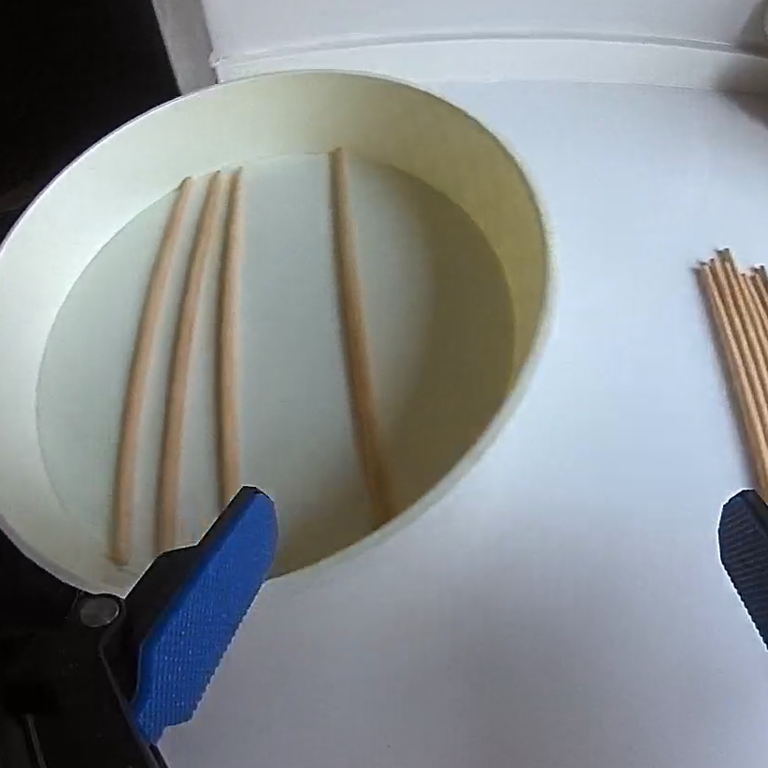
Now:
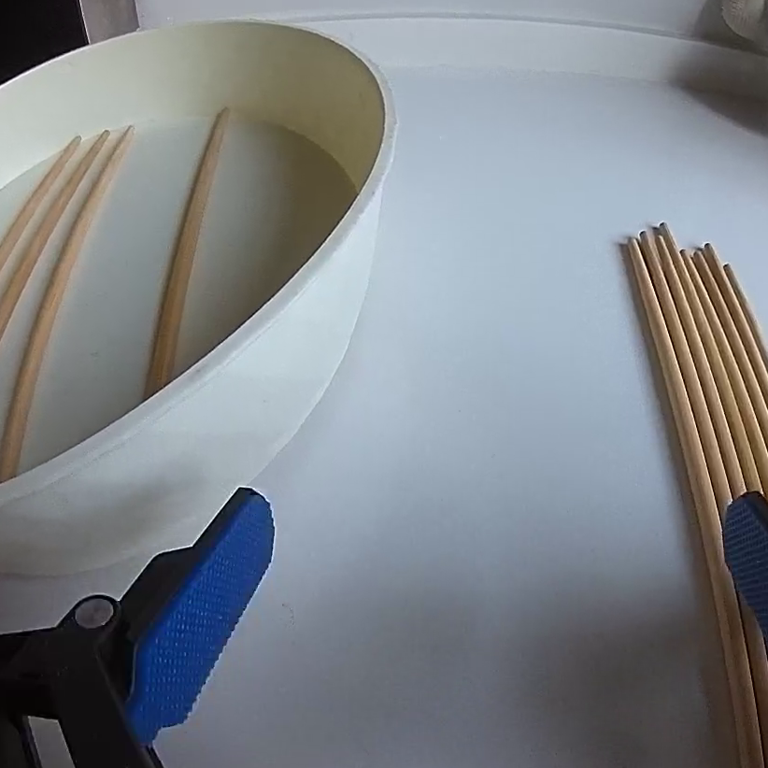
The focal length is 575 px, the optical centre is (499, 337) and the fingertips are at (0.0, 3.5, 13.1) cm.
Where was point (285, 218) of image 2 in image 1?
[428, 264]
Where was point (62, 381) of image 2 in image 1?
[265, 429]
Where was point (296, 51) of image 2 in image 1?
[405, 104]
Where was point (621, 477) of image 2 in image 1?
[701, 491]
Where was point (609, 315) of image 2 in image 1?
[692, 340]
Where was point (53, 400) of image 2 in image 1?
[261, 447]
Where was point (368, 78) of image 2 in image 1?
[489, 137]
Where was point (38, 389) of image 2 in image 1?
[240, 436]
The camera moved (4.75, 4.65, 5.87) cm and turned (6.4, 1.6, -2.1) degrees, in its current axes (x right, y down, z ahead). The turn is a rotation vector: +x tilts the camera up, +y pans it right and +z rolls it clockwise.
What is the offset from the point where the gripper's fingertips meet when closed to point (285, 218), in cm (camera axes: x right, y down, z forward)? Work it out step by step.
In image 1: (428, 264)
Lens distortion: too large to triangulate
Estimated depth ≈ 22.8 cm
Right of the camera ≈ -9.1 cm
Down from the camera ≈ -5.0 cm
From the fingertips = (right, down, depth) − fingertips = (-9.1, -5.0, 22.8) − (0.0, 3.5, 13.1) = (-9.1, -8.5, 9.7) cm
If I closed now, would that point be between the fingertips? no
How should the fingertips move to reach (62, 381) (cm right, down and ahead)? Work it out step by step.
In image 1: (265, 429)
Lens distortion: too large to triangulate
Estimated depth ≈ 16.3 cm
Right of the camera ≈ -15.8 cm
Down from the camera ≈ 1.6 cm
From the fingertips = (right, down, depth) − fingertips = (-15.8, 1.6, 16.3) − (0.0, 3.5, 13.1) = (-15.8, -1.9, 3.2) cm
If I closed now, would that point be between the fingertips? no
